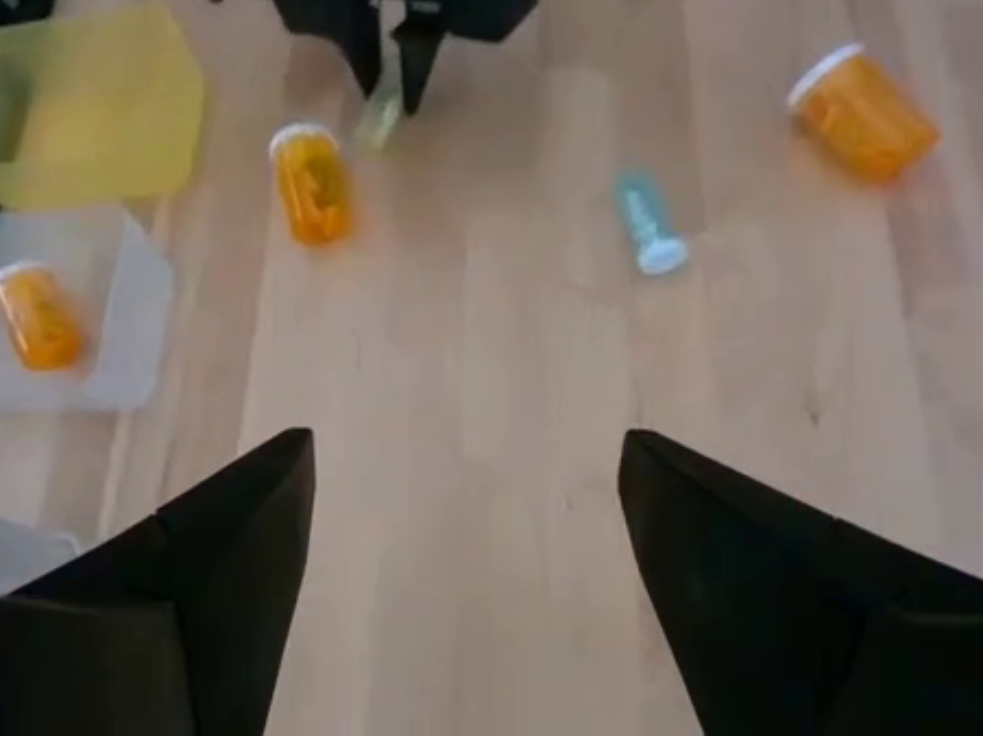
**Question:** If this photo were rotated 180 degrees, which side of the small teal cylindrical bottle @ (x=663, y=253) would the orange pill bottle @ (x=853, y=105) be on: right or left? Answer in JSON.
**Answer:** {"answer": "left"}

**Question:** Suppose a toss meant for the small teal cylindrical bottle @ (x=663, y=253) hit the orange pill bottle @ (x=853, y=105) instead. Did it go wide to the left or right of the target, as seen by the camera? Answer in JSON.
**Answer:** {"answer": "right"}

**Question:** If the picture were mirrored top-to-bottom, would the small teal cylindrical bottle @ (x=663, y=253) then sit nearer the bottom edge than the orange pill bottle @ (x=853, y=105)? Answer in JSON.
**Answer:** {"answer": "no"}

